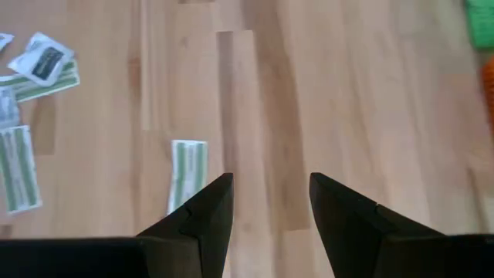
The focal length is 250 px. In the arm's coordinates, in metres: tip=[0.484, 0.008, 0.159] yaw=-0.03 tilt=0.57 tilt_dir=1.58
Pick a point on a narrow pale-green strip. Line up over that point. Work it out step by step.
Narrow pale-green strip: at (23, 154)
Where the gripper would land: (265, 188)
Offset right in the picture ≈ -0.259 m
Offset up in the picture ≈ 0.033 m
Picture right, in the arm's axes = (cos(yaw), sin(yaw)) = (cos(-0.03), sin(-0.03)) = (1.000, -0.030)
Picture up, in the arm's axes = (-sin(yaw), cos(yaw)) = (0.030, 1.000)
Move = offset right · picture right + offset up · picture up = -0.259 · (1.000, -0.030) + 0.033 · (0.030, 1.000) = (-0.258, 0.041) m
Goal = tip + move = (0.484, 0.008) + (-0.258, 0.041) = (0.226, 0.049) m
Length of the move = √((-0.258)² + 0.041²) = 0.261 m
Lined up before the move (within 0.02 m)? 0.261 ≥ 0.02, so no
